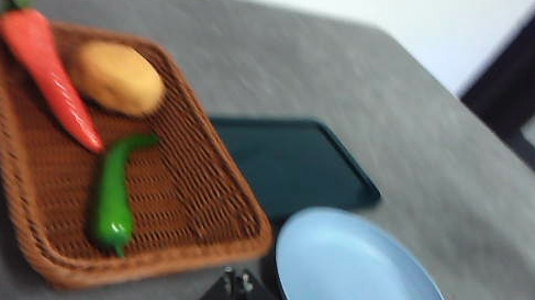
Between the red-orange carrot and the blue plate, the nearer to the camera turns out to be the red-orange carrot.
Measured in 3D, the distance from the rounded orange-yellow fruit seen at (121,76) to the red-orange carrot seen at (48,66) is 0.06 meters.
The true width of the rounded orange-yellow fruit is 0.06 meters.
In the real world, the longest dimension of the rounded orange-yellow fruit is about 0.09 meters.
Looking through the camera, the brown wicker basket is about 0.44 meters away.
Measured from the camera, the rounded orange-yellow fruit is 0.47 meters away.
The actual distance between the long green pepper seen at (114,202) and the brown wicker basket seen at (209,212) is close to 0.09 meters.
